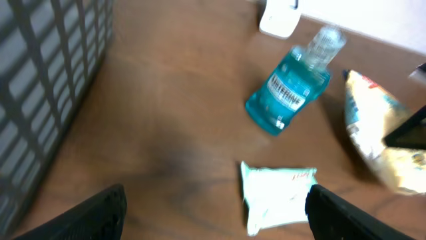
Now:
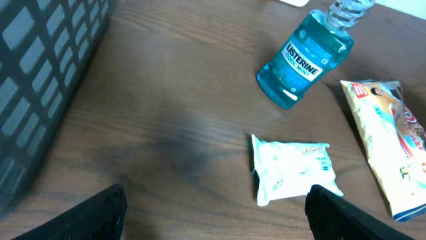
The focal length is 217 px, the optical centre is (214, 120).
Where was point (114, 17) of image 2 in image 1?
[109, 52]
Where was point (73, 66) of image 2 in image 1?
[70, 102]
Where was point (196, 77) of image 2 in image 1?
[187, 107]
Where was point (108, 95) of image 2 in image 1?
[102, 127]
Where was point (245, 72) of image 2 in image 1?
[235, 101]
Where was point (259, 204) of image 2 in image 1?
[249, 232]
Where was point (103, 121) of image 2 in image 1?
[97, 152]
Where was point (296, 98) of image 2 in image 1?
[283, 125]
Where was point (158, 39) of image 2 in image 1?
[151, 71]
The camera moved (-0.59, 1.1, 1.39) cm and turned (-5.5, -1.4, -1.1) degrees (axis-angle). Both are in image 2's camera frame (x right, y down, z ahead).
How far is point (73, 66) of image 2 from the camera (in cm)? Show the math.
Same point in image 1: (70, 102)
Lens distortion: small
With the camera's turn undone = (70, 102) rotated by (5.5, 1.4, 1.1) degrees = (76, 79)
Parallax in y = 79 − 66 = 13 px
Pixels from centre = 79 − 120 = -41 px
Depth = (focal length × move down − pixels from centre × move ahead) ÷ parallax = (217 × 1.1 − (-41) × 1.39) ÷ 13 = (238.7 − (-56.99)) ÷ 13 = 295.69 ÷ 13 = 22.7 cm
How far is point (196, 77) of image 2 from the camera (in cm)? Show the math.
Same point in image 1: (187, 107)
Lens distortion: small
With the camera's turn undone = (187, 107) rotated by (5.5, 1.4, 1.1) degrees = (193, 86)
Parallax in y = 86 − 77 = 9 px, too small to triangulate
Depth ≈ 32.6 cm
